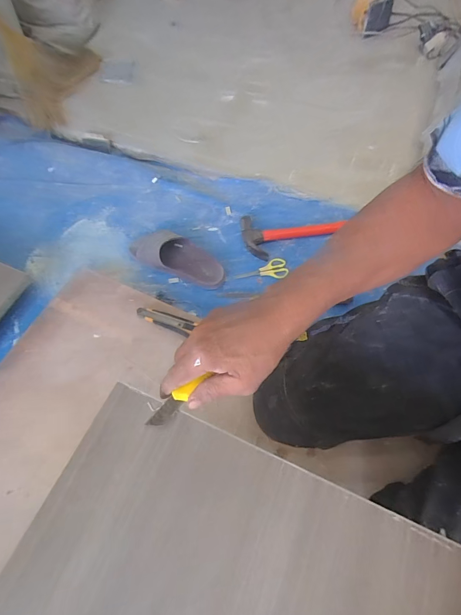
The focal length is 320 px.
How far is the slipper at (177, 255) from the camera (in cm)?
76.8
